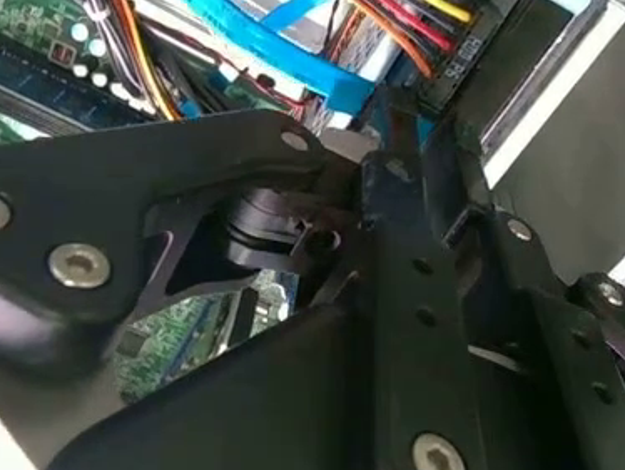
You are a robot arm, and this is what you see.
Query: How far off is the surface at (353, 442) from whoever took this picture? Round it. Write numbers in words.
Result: three inches
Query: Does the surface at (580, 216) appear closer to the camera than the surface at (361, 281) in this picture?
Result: no
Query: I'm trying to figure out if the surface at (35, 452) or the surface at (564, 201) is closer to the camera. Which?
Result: the surface at (35, 452)
